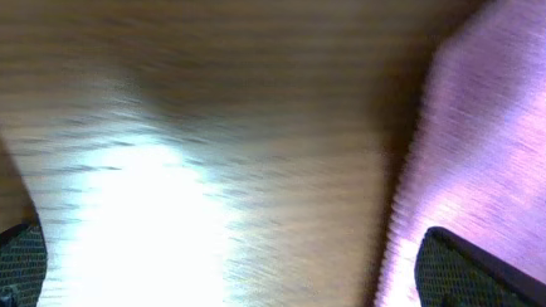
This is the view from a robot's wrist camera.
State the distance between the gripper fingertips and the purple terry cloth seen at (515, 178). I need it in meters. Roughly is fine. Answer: 0.09 meters
